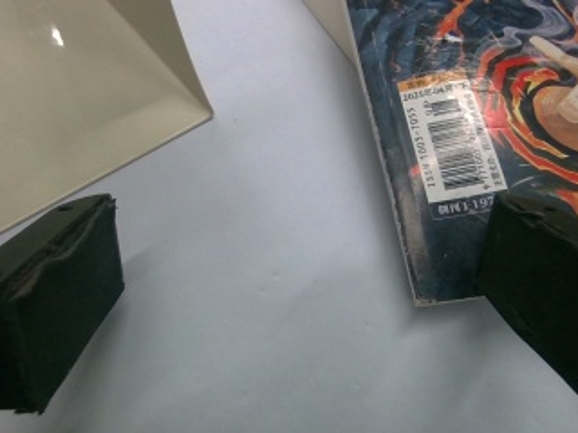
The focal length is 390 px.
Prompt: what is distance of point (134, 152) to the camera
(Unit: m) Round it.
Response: That's 0.12 metres.

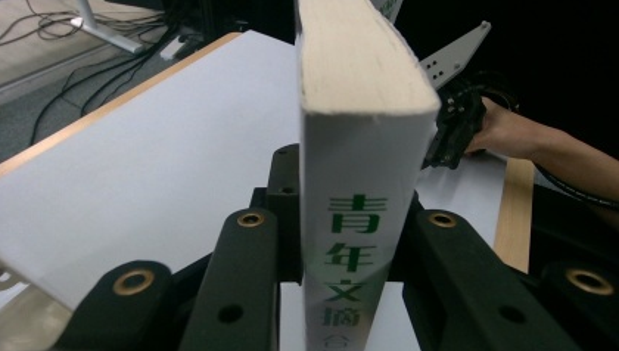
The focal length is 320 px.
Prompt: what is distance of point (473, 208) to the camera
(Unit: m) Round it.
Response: That's 0.39 metres.

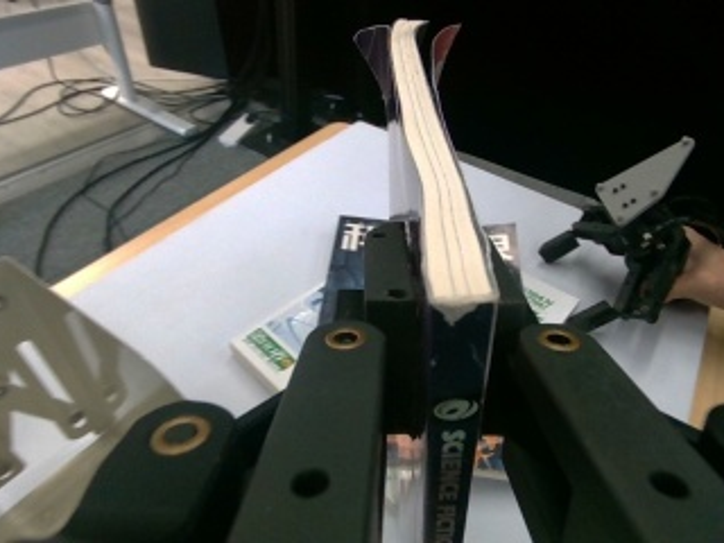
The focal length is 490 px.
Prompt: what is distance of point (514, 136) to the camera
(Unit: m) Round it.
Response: That's 1.09 metres.

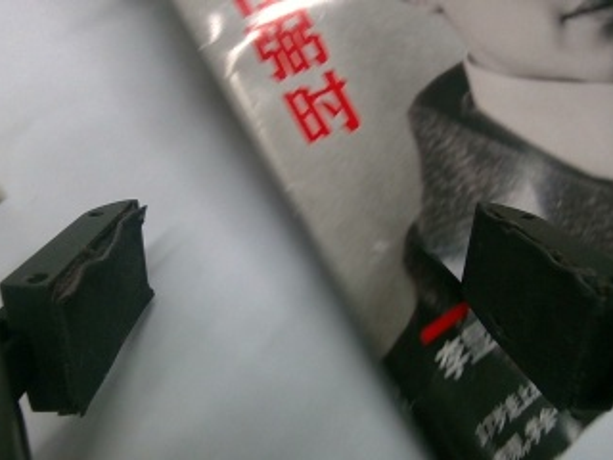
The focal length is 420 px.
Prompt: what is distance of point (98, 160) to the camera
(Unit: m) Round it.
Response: That's 0.11 metres.

